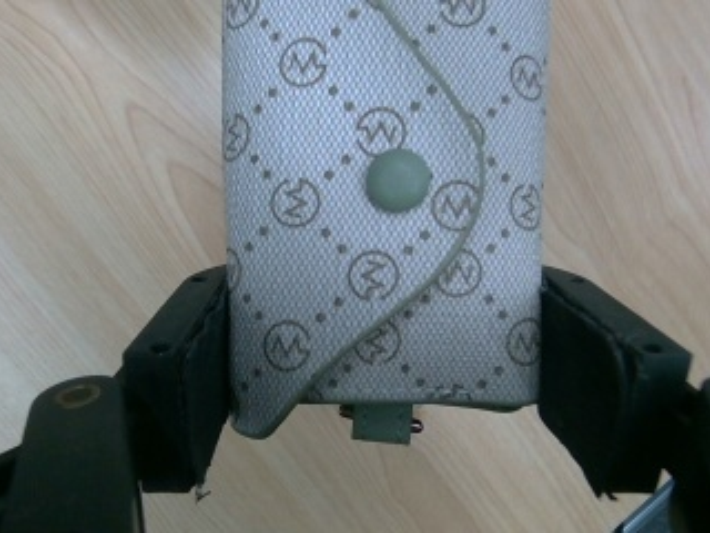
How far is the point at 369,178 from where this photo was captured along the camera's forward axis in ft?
0.261

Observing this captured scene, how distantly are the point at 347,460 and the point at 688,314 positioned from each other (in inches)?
7.24

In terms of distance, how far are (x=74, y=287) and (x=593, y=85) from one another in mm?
249

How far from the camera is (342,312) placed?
8.2 cm

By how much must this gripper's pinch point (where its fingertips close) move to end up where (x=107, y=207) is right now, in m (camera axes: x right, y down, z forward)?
(-0.107, -0.031, 0.081)

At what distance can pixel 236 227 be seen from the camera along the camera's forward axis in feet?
0.271

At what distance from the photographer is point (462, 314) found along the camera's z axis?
0.083 meters

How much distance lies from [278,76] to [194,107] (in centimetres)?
13.7

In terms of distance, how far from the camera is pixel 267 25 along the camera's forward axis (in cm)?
7.9

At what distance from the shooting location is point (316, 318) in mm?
82

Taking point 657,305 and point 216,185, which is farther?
point 657,305

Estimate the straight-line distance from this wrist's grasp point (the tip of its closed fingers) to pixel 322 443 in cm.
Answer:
12.4

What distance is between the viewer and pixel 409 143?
7.9cm

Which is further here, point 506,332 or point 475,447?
point 475,447

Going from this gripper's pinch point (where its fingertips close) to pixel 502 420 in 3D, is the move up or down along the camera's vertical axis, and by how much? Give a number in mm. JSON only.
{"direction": "down", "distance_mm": 66}

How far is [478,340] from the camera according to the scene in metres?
0.084

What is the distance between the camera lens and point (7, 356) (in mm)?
189

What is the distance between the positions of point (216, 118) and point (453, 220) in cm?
15.2

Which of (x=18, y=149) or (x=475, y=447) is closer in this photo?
(x=18, y=149)

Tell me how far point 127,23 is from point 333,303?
17.8 centimetres

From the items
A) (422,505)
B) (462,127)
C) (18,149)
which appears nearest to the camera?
(462,127)

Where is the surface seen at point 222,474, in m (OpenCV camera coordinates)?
(-0.057, 0.089, 0.205)

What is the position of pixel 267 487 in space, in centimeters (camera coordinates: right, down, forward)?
(-3.8, 9.6, 20.8)

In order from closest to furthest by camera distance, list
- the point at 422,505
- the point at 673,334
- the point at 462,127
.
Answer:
the point at 462,127, the point at 422,505, the point at 673,334

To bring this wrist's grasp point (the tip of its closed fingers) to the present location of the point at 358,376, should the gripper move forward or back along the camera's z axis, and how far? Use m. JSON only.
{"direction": "back", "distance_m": 0.029}

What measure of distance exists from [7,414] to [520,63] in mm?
221

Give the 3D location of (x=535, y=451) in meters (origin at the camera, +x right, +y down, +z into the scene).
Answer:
(0.086, 0.088, 0.231)
